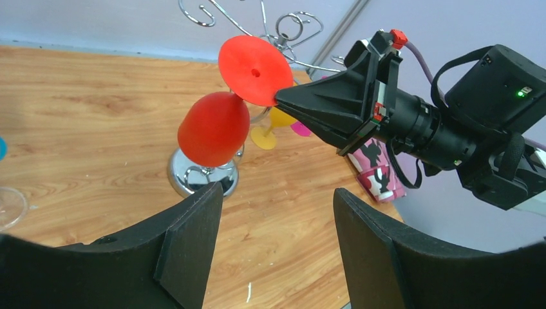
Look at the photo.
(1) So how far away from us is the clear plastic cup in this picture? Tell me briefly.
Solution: 15.5 in or so.
